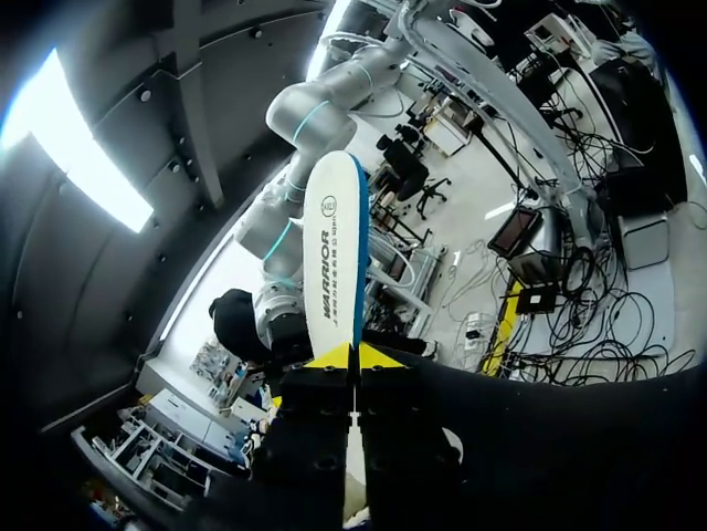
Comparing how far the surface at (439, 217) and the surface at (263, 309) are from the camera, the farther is the surface at (439, 217).
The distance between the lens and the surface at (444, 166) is 3.59 metres.
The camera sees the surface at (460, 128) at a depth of 3.32 metres.
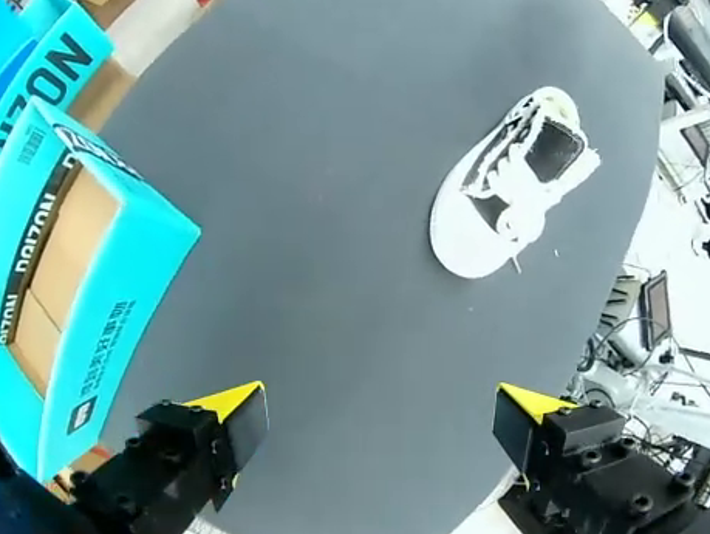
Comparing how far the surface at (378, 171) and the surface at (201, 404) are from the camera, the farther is the surface at (378, 171).
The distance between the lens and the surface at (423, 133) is 0.33 metres.
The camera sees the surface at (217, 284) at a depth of 0.32 metres.
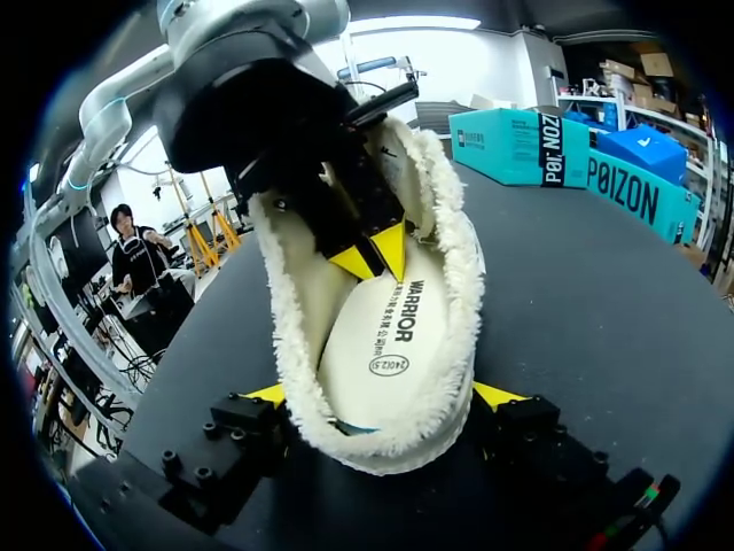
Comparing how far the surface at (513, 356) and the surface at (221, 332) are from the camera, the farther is the surface at (221, 332).
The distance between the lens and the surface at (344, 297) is 0.14 metres.
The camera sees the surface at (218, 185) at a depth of 2.53 metres.
